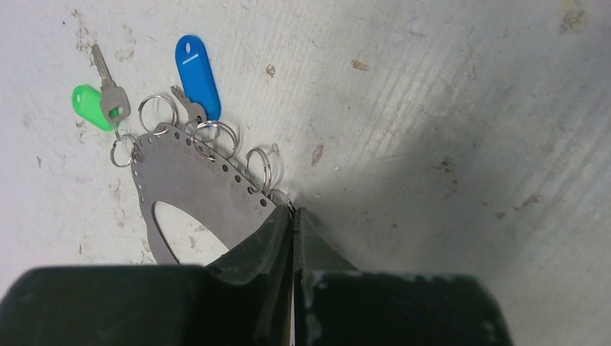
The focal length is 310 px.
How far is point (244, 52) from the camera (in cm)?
15.0
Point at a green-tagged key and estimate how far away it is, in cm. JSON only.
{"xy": [86, 95], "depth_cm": 22.0}
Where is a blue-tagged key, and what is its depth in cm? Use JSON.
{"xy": [198, 84], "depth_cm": 16.6}
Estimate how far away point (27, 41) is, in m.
0.253
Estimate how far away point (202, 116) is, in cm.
17.0
